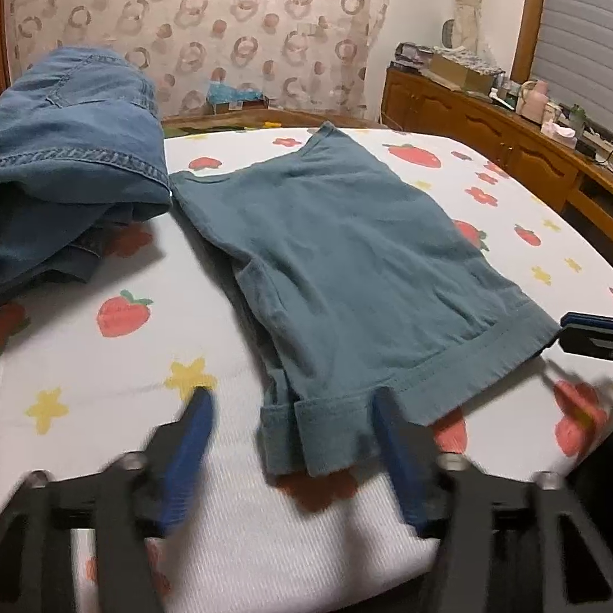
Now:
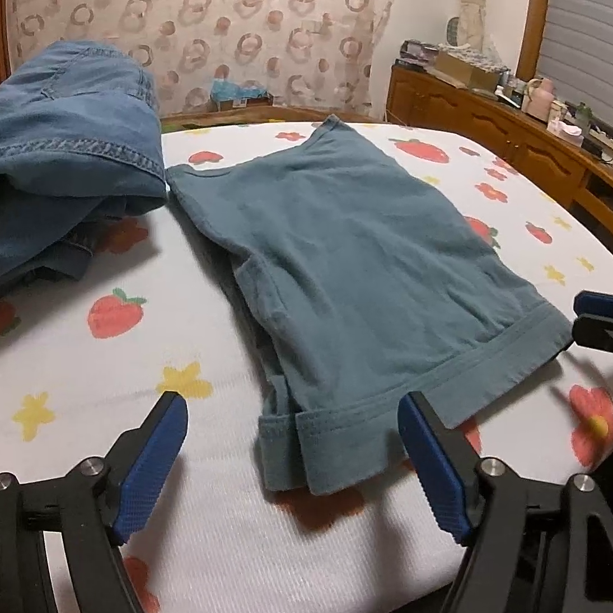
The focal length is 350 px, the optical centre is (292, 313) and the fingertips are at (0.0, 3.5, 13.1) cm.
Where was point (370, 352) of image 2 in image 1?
[362, 348]
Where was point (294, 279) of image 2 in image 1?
[291, 281]
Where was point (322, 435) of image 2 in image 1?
[318, 421]
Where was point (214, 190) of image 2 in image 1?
[214, 196]
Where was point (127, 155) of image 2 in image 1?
[134, 164]
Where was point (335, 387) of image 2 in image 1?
[330, 378]
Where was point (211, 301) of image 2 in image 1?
[214, 302]
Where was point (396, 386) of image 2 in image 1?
[385, 379]
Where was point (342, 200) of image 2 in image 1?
[337, 205]
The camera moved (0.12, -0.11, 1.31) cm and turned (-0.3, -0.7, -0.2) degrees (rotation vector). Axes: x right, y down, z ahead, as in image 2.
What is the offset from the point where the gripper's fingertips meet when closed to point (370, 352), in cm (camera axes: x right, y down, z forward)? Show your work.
Same point in image 1: (362, 348)
Lens distortion: small
Corrected for the turn = (362, 348) rotated by (0.3, 0.7, 0.2) degrees = (366, 346)
Disparity in y = 346 - 352 = -6 px, too small to triangulate
Estimated depth ~ 15.9 cm
Right of the camera = (x - centre x) * depth / focal length = (370 - 292) * 15.9 / 350 = 3.5 cm
Down from the camera = (y - centre y) * depth / focal length = (352 - 313) * 15.9 / 350 = 1.8 cm
Offset = (right, down, depth) - fingertips = (3.5, 1.8, 15.9) - (0.0, 3.5, 13.1) = (3.5, -1.7, 2.8) cm
Is that point where the fingertips would close? no
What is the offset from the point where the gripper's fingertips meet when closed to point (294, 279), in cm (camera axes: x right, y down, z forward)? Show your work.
Same point in image 1: (291, 281)
Lens distortion: small
Corrected for the turn = (291, 281) rotated by (0.3, 0.7, 0.2) degrees = (295, 279)
Disparity in x = 295 - 294 = 1 px, too small to triangulate
Estimated depth ~ 18.6 cm
Right of the camera = (x - centre x) * depth / focal length = (294 - 292) * 18.6 / 350 = 0.1 cm
Down from the camera = (y - centre y) * depth / focal length = (279 - 313) * 18.6 / 350 = -1.8 cm
Offset = (right, down, depth) - fingertips = (0.1, -1.8, 18.6) - (0.0, 3.5, 13.1) = (0.1, -5.3, 5.5) cm
Is that point where the fingertips would close? no
